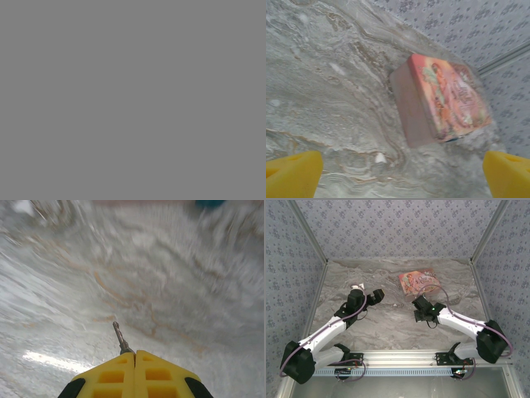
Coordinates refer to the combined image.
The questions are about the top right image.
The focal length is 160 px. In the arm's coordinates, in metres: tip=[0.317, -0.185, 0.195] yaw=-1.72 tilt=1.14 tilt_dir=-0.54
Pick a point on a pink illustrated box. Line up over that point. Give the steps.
Pink illustrated box: at (447, 99)
Where the gripper would land: (315, 180)
Gap right in the picture ≈ 0.194 m
Gap up in the picture ≈ 0.160 m
Picture right, in the arm's axes = (cos(yaw), sin(yaw)) = (cos(-1.72), sin(-1.72)) = (-0.149, -0.989)
Picture up, in the arm's axes = (-sin(yaw), cos(yaw)) = (0.989, -0.149)
Move = gap right * picture right + gap up * picture up = 0.194 * (-0.149, -0.989) + 0.160 * (0.989, -0.149) = (0.129, -0.216) m
Goal = tip + move = (0.317, -0.185) + (0.129, -0.216) = (0.446, -0.401) m
Length of the move = sqrt(0.129^2 + (-0.216)^2) = 0.252 m
Lined up before the move (within 0.02 m)? 0.252 >= 0.02, so no
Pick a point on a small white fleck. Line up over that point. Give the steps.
Small white fleck: at (380, 157)
Where the gripper would land: (315, 180)
Gap right in the picture ≈ 0.097 m
Gap up in the picture ≈ 0.043 m
Picture right, in the arm's axes = (cos(yaw), sin(yaw)) = (cos(-1.72), sin(-1.72)) = (-0.149, -0.989)
Picture up, in the arm's axes = (-sin(yaw), cos(yaw)) = (0.989, -0.149)
Move = gap right * picture right + gap up * picture up = 0.097 * (-0.149, -0.989) + 0.043 * (0.989, -0.149) = (0.028, -0.102) m
Goal = tip + move = (0.317, -0.185) + (0.028, -0.102) = (0.345, -0.287) m
Length of the move = sqrt(0.028^2 + (-0.102)^2) = 0.106 m
Lined up before the move (within 0.02 m)? 0.106 >= 0.02, so no
